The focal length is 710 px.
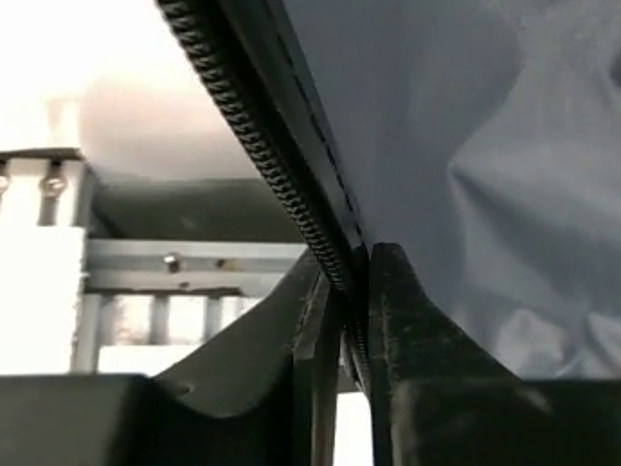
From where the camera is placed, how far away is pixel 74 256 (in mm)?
399

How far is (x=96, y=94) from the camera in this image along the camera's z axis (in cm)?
33.8

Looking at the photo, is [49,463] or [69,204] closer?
[49,463]

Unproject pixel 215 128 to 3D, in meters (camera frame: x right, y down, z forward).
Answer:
(-0.050, -0.055, 0.375)

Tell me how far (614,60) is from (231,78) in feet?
0.555

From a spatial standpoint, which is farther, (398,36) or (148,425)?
(398,36)

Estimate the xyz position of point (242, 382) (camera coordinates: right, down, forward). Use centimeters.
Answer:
(-0.7, 1.6, 7.8)

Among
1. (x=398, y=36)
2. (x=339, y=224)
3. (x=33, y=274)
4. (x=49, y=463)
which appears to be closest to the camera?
(x=49, y=463)

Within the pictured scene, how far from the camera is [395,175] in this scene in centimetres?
20.9

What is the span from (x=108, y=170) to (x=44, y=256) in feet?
0.195

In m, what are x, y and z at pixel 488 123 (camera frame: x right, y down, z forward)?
(0.057, -0.035, 0.218)

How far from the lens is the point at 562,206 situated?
0.248 meters

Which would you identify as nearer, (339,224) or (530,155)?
(339,224)

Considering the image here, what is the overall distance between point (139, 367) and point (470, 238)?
8.37 inches

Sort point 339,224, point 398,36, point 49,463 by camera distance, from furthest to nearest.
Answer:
1. point 398,36
2. point 339,224
3. point 49,463

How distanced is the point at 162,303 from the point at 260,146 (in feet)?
1.133

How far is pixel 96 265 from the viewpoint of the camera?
41.4cm

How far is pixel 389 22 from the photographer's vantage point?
0.560 ft

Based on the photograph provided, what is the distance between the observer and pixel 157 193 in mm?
440

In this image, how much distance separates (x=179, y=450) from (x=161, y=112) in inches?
12.93

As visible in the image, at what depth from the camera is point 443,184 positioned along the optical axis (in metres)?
0.231

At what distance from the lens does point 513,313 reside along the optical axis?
28.4cm

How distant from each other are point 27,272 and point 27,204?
0.040m
